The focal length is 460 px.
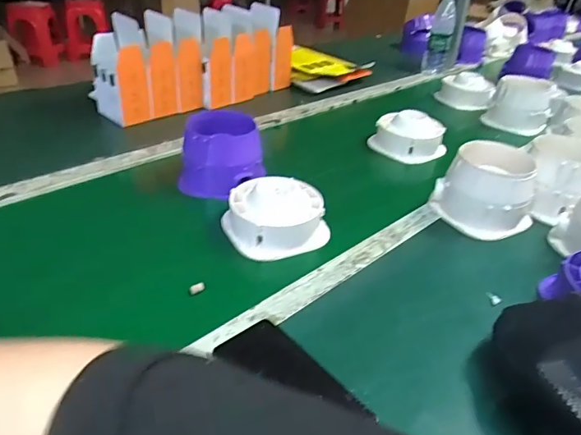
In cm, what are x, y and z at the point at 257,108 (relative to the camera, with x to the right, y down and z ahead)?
(-7.9, -26.4, 112.3)

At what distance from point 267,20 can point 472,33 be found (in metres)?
0.85

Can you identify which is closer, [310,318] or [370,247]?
[310,318]

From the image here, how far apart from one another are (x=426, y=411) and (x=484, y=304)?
6.82 inches

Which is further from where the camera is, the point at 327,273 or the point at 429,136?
the point at 429,136

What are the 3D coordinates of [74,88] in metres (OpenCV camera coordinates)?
(-0.477, -0.286, 1.040)

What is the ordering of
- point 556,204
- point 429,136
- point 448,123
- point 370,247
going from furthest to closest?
point 448,123, point 429,136, point 556,204, point 370,247

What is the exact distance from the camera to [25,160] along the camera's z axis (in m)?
0.83

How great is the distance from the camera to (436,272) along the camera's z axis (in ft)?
2.04

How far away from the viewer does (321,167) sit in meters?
0.97

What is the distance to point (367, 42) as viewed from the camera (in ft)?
5.25

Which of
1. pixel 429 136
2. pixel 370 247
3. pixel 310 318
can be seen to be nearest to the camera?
pixel 310 318

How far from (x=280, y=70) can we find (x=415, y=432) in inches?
36.34

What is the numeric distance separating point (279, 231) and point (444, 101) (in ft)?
2.67

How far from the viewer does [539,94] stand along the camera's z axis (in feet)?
3.34

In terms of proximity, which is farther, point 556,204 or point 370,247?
point 556,204

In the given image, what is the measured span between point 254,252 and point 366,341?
18.5 centimetres

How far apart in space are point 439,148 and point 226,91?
0.48 m

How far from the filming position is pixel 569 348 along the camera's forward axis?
40.1 centimetres

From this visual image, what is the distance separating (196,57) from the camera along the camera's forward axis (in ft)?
3.12

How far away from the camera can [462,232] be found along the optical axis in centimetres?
68.6

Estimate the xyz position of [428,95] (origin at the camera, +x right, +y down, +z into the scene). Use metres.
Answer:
(0.375, -0.330, 1.237)

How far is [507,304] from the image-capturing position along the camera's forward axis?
531 millimetres
